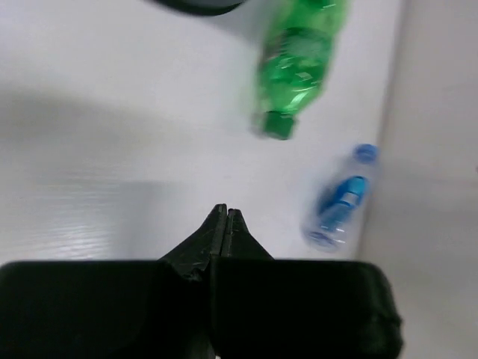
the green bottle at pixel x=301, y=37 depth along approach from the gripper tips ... 0.209 m
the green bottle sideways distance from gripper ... right 0.065 m
